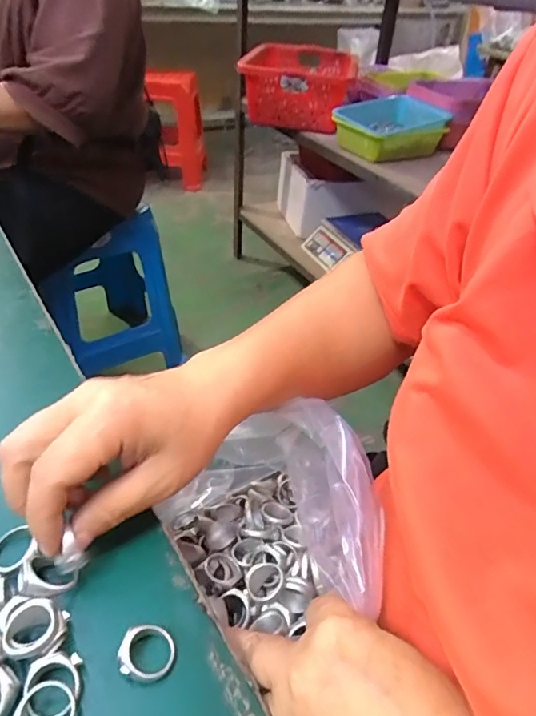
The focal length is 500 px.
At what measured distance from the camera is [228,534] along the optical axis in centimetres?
33.8

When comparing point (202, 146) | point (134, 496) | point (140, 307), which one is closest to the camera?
point (134, 496)

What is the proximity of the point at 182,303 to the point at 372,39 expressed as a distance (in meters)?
1.524

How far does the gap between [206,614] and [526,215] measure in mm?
227

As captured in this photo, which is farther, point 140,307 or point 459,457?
point 140,307

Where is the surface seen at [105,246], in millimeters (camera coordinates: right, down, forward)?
(-361, -248, 1120)

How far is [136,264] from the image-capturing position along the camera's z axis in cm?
144.6

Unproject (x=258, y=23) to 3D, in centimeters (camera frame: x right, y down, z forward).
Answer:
(-3.9, -129.1, 195.0)

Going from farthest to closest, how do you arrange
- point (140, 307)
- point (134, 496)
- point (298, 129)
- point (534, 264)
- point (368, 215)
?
1. point (140, 307)
2. point (368, 215)
3. point (298, 129)
4. point (134, 496)
5. point (534, 264)

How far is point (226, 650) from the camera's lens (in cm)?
23.1

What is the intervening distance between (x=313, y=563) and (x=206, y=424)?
11.4 centimetres

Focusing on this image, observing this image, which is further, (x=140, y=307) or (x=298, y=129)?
(x=140, y=307)

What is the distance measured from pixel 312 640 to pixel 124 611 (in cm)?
9.3

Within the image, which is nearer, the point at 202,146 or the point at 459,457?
the point at 459,457

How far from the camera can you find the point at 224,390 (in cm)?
28.2

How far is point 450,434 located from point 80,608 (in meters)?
0.192

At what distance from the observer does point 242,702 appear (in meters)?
0.214

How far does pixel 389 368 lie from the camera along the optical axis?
0.382 metres

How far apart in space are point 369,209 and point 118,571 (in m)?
1.495

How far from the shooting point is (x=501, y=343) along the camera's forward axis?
0.705 ft

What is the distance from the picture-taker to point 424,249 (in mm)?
280

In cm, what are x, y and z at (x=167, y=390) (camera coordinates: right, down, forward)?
(-5.2, 1.7, 26.1)

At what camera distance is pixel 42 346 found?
39.2 centimetres
